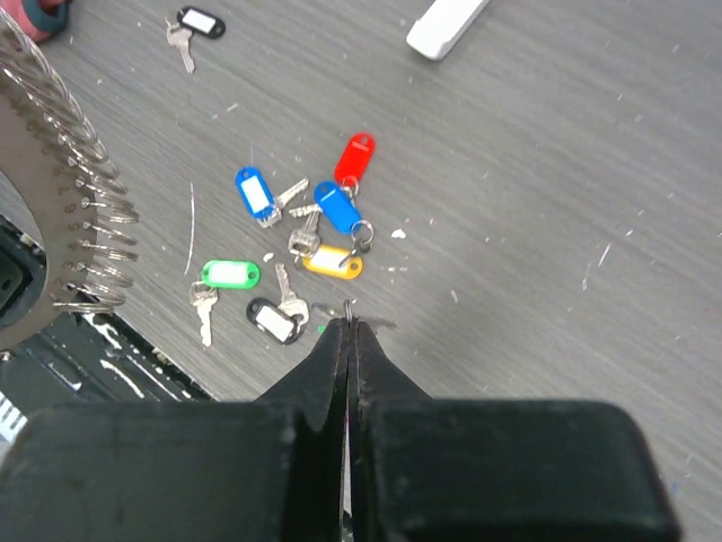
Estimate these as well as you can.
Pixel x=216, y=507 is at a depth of 30 mm.
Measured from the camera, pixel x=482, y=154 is 347 mm away.
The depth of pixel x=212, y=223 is 369 mm.
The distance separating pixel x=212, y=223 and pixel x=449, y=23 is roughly 247 mm.
